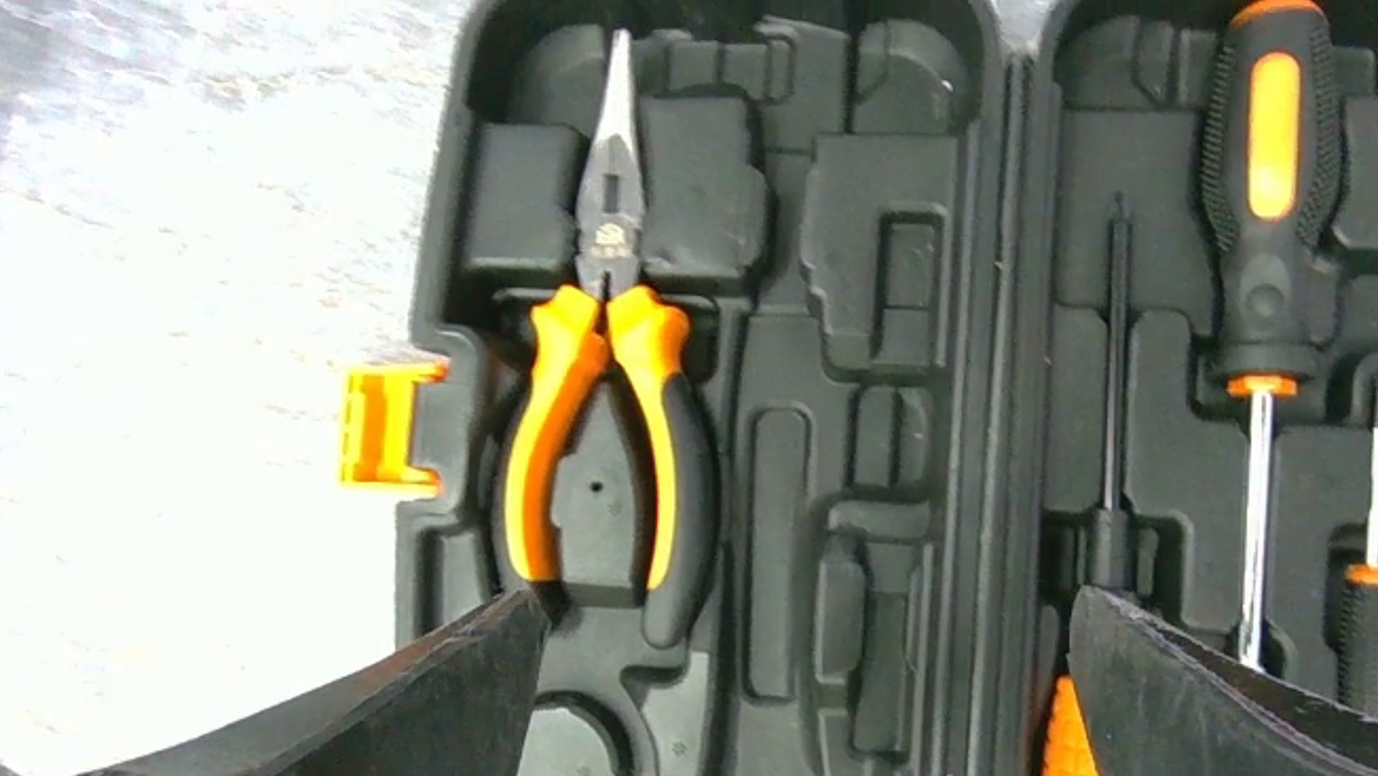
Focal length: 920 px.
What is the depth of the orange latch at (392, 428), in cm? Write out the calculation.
Real span ≈ 3.5 cm
Edges: (388, 487), (397, 364)
Apparent span = √((397 − 388)² + (487 − 364)²) = 123 px
Depth = focal length × real span ÷ apparent span = 920 × 3.5 ÷ 123 = 26.2 cm
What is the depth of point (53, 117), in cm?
28.4
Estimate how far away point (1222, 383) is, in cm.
22.7
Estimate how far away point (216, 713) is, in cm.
27.1
